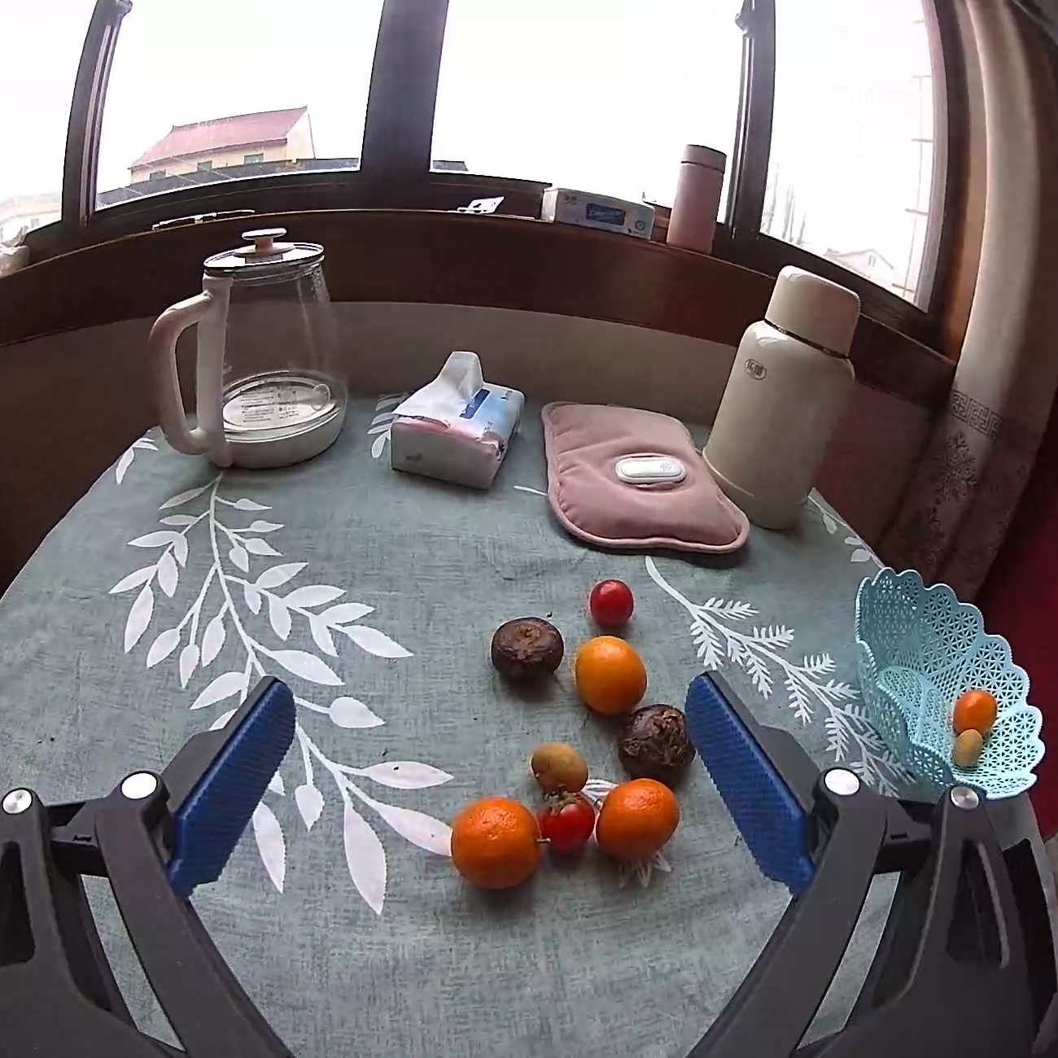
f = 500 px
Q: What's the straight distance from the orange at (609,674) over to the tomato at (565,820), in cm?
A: 8.5 centimetres
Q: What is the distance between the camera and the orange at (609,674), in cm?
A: 24.9 centimetres
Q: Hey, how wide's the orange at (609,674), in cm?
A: 3.8 centimetres
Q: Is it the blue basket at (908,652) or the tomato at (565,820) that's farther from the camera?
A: the blue basket
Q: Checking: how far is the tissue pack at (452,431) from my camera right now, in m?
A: 0.404 metres
